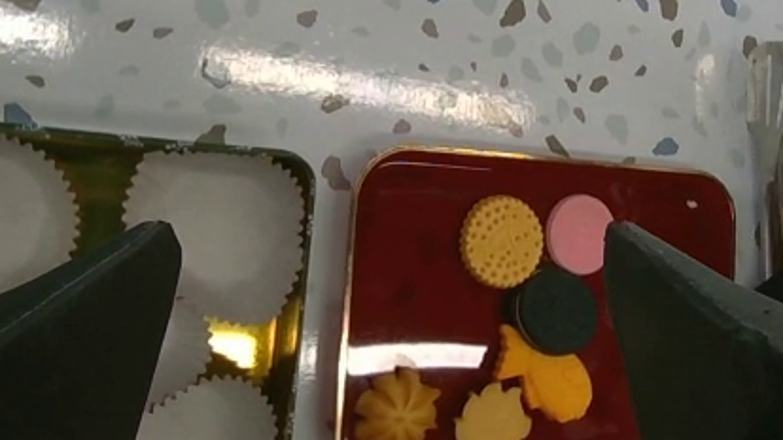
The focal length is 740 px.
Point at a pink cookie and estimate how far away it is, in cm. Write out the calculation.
Position in the image: (577, 221)
Edges: (569, 271), (585, 195)
Apparent size = √((585 - 569)² + (271 - 195)²) = 78 px
Real size ≈ 4.3 cm
Distance from the camera = focal length · real size / apparent size = 740 · 4.3 / 78 = 40.8 cm
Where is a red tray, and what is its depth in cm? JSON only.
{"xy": [418, 314], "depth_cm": 37.9}
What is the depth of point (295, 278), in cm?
32.3
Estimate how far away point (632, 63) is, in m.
0.45
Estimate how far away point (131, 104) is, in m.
0.34
